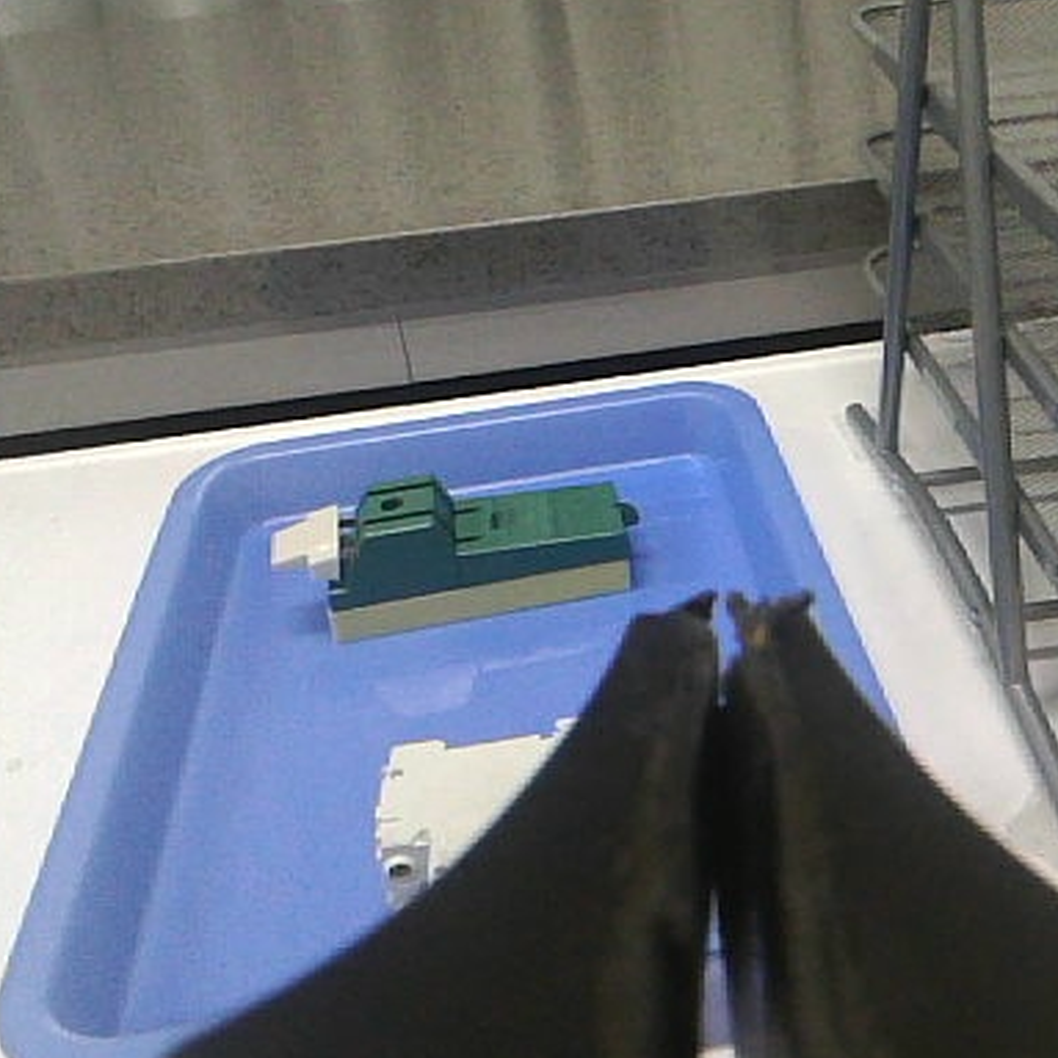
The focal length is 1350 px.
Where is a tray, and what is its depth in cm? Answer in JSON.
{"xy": [211, 868], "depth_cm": 43.8}
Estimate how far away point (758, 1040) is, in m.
0.079
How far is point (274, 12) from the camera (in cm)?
117.6
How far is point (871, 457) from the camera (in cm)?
64.5
